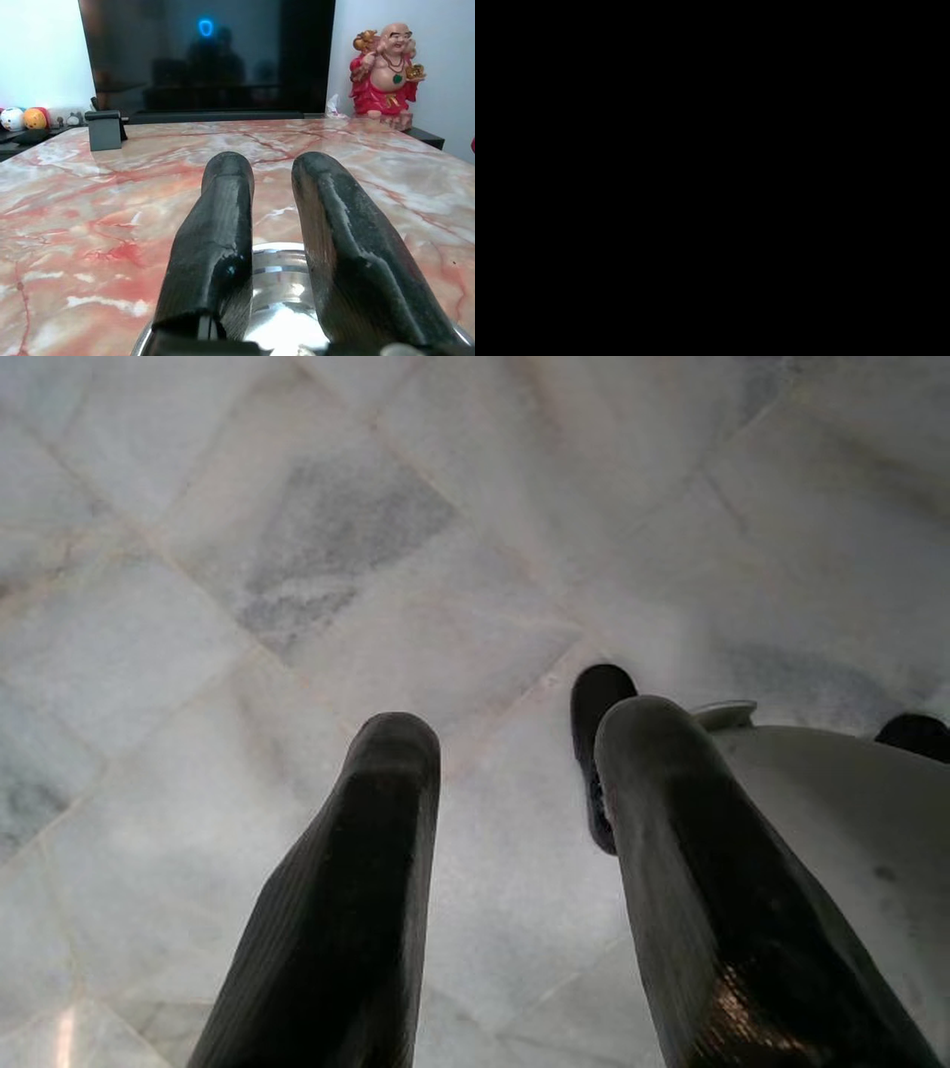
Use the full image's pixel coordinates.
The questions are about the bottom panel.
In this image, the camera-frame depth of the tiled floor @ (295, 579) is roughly 63.4cm.
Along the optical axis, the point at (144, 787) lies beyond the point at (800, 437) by 10.2cm.
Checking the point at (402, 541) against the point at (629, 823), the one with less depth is the point at (629, 823).
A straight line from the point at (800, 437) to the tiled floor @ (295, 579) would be 51.8cm long.
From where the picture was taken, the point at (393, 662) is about 63.0cm away.
